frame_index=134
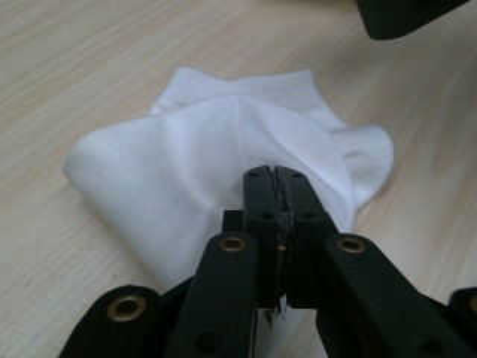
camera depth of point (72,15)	16.6cm.
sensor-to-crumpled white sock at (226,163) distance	9.9cm.
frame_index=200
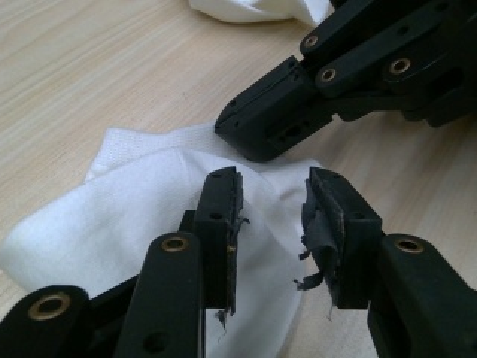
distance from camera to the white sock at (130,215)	9.6cm.
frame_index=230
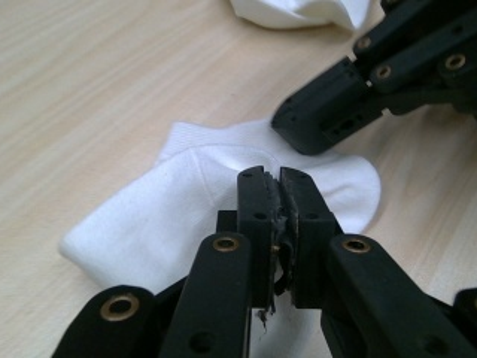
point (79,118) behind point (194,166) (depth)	6.2cm.
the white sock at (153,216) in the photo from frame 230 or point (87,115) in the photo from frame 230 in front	The white sock at (153,216) in the photo from frame 230.
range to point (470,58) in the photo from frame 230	9.5cm.
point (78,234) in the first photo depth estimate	10.8cm.
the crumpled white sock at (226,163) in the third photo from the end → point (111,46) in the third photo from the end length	10.1cm.
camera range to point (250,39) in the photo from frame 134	16.8cm.
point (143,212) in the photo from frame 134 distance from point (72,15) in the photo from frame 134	13.6cm.
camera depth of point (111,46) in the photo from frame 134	15.7cm.
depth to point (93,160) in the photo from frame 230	15.0cm.
